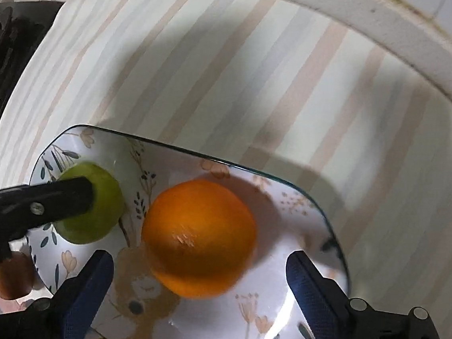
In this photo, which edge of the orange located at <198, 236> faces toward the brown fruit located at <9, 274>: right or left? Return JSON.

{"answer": "left"}

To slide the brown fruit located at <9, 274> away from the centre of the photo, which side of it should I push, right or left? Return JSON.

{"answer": "right"}

